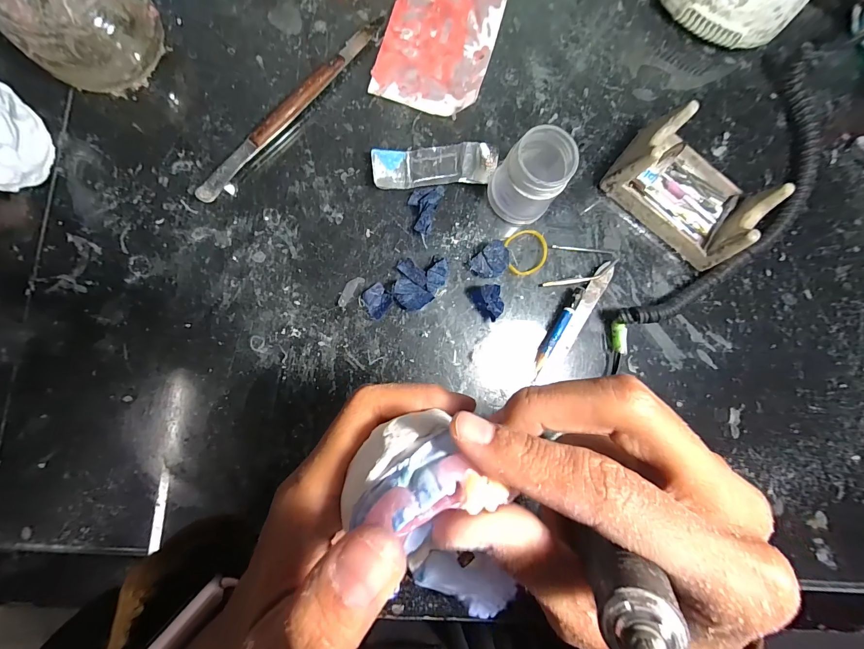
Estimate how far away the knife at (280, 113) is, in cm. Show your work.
Edges: (381, 16), (199, 200)
Physical size across the view ≈ 17.1 cm
Size in pixels = √((381 − 199)² + (200 − 16)²) = 259 px
Focal length ≈ 360 px
Depth = focal length × physical size / size in pixels = 360 × 17.1 / 259 = 23.8 cm
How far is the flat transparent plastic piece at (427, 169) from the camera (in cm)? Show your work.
Edges: (371, 170), (498, 161)
Physical size across the view ≈ 8.7 cm
Size in pixels = √((498 − 371)² + (170 − 161)²) = 127 px
Depth = focal length × physical size / size in pixels = 360 × 8.7 / 127 = 24.7 cm
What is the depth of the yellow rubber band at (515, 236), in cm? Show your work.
Edges: (525, 229), (525, 276)
Physical size across the view ≈ 3.3 cm
Size in pixels = 276 − 229 = 47 px
Depth = focal length × physical size / size in pixels = 360 × 3.3 / 47 = 25.3 cm
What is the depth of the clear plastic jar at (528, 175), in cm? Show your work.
Edges: (567, 132), (498, 216)
Physical size across the view ≈ 7.0 cm
Size in pixels = √((567 − 498)² + (216 − 132)²) = 109 px
Depth = focal length × physical size / size in pixels = 360 × 7.0 / 109 = 23.1 cm
